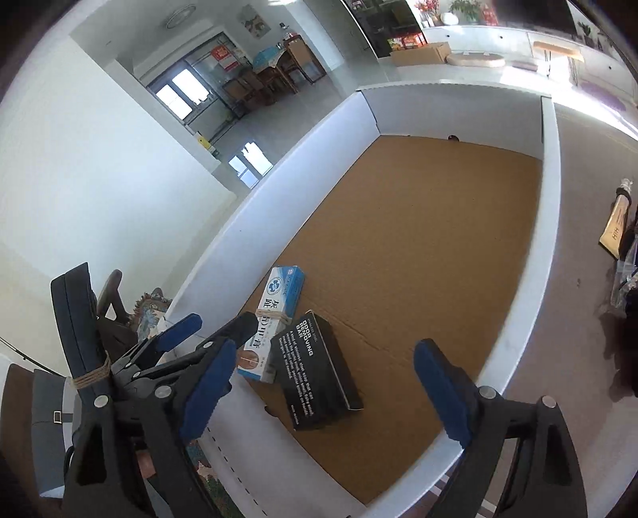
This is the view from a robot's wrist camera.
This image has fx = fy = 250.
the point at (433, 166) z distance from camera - 0.276 m
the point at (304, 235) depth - 0.328 m
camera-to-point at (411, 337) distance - 0.195 m
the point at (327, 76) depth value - 3.060 m
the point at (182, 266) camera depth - 1.775 m
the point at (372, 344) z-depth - 0.210 m
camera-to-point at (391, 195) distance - 0.288 m
